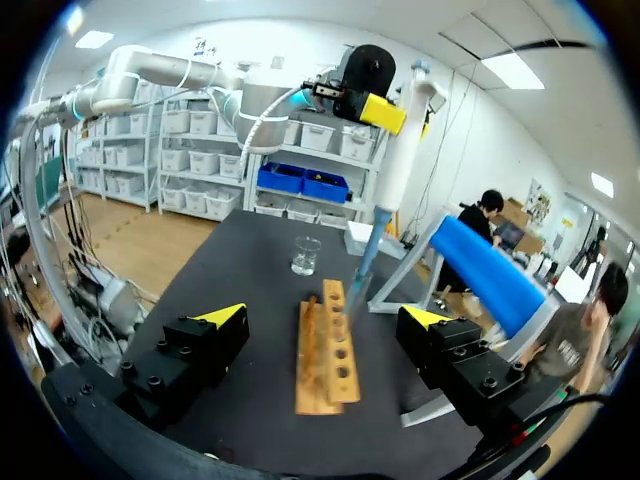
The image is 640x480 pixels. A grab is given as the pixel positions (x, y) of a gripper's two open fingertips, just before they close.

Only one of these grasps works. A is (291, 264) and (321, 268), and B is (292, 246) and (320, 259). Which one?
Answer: B

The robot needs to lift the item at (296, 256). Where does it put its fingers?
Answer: [[289, 250], [321, 257]]

